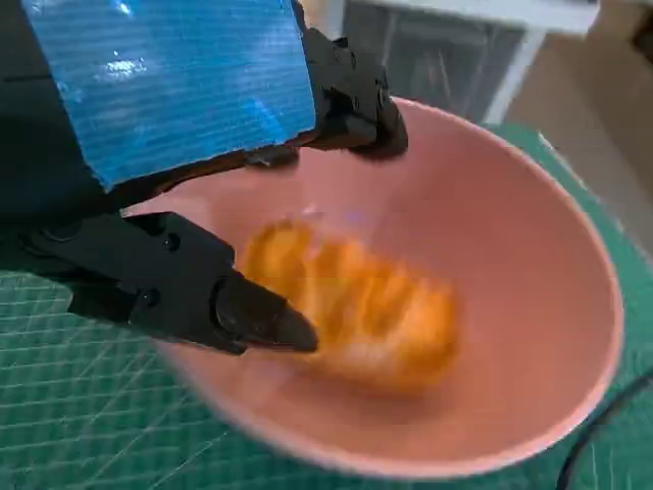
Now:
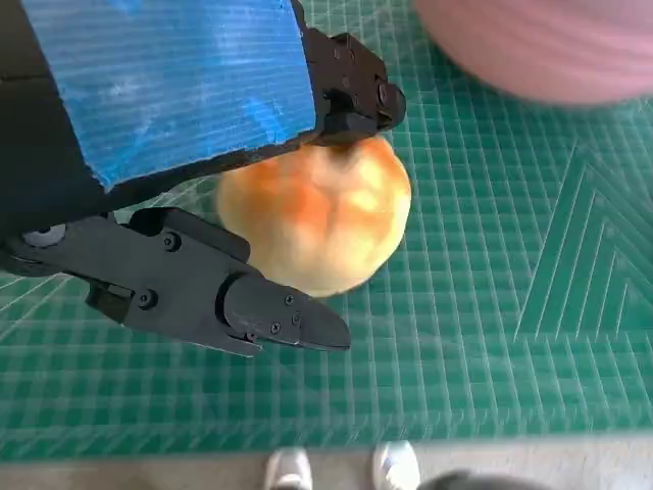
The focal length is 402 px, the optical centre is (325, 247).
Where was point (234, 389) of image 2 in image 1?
out of view
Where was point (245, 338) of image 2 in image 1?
on the gripper
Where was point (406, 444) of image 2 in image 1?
out of view
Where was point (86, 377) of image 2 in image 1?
out of view
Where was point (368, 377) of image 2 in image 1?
out of view
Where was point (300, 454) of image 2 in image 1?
out of view
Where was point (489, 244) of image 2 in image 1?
out of view
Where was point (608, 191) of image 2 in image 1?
out of view
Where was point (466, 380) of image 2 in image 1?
out of view
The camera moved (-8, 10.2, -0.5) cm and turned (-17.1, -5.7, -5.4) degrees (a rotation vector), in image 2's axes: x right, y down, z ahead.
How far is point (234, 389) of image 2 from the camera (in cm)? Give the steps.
Match in image 1: out of view, so can't triangulate
Estimated depth ≈ 15.1 cm
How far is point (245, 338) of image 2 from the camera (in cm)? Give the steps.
Match in image 1: it moves with the camera, so can't triangulate
Estimated depth ≈ 9.2 cm
